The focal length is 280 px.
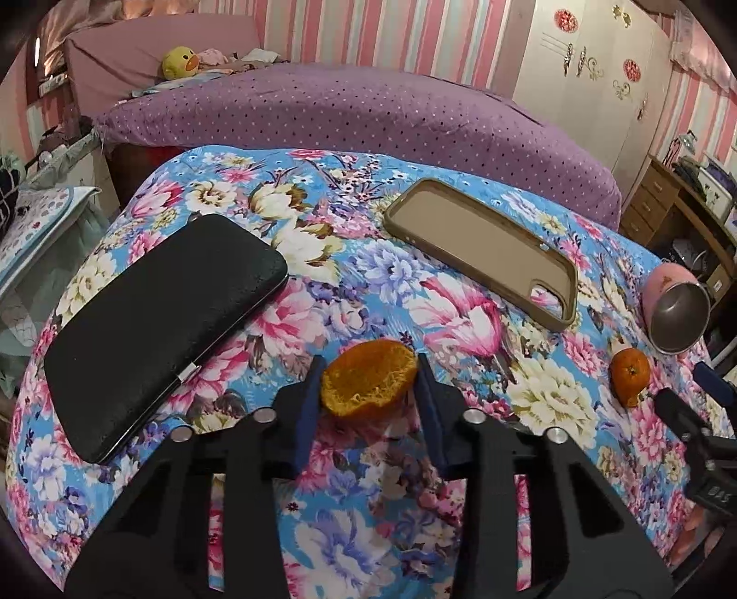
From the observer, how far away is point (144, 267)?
0.122m

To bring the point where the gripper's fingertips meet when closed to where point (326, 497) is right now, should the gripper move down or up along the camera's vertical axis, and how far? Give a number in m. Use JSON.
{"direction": "down", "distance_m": 0.042}

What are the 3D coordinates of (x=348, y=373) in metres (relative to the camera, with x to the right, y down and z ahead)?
(-0.007, 0.030, 0.105)

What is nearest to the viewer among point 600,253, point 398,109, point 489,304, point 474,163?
point 489,304

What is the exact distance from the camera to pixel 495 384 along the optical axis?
0.128m

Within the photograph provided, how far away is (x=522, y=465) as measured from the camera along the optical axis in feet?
0.203

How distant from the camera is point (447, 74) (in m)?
1.907

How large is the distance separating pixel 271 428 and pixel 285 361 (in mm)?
51

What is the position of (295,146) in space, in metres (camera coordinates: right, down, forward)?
(-0.208, -0.416, 0.714)

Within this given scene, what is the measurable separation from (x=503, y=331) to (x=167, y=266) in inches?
7.47

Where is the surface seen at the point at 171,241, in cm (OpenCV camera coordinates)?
(-11.6, -3.1, 13.6)

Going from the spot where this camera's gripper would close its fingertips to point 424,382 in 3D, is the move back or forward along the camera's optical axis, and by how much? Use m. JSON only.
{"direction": "back", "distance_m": 0.033}

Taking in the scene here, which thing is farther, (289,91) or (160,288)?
(289,91)

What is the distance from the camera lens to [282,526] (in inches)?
2.97

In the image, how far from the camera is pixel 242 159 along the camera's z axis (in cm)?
23.4

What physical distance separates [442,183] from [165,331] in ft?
0.705

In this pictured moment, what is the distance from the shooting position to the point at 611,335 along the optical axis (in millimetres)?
156

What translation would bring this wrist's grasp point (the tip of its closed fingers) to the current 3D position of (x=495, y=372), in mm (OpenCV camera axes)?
(65, 6, 1)

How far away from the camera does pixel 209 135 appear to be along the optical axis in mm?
680

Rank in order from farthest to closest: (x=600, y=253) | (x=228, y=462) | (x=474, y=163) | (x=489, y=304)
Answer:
(x=474, y=163), (x=600, y=253), (x=489, y=304), (x=228, y=462)

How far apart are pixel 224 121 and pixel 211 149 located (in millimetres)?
594

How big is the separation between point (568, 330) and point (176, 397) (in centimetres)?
22.9

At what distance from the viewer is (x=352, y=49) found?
182.0 cm

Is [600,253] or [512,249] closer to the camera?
[512,249]

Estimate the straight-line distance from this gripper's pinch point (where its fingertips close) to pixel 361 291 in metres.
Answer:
0.041

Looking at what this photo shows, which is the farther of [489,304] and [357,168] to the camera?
[357,168]

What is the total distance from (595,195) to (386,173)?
0.895 metres
